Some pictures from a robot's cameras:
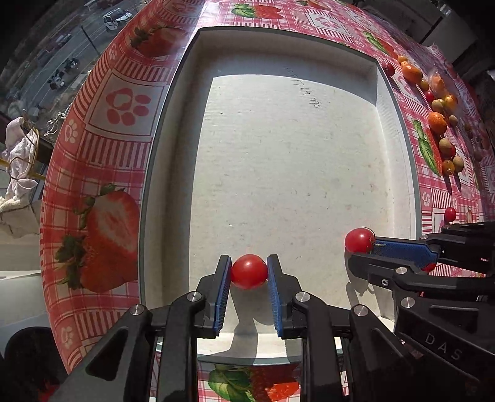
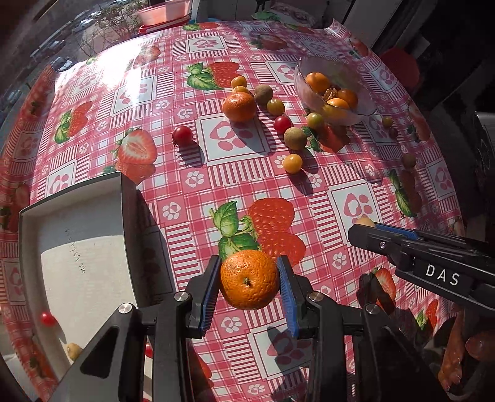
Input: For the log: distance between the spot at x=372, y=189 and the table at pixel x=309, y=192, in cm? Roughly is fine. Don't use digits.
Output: ten centimetres
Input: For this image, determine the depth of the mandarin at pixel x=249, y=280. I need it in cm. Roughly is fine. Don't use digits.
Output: nine centimetres
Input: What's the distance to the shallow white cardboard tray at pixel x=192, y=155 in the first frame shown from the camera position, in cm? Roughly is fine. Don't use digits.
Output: fourteen centimetres
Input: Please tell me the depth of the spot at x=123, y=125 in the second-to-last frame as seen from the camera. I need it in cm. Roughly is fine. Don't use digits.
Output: thirteen centimetres
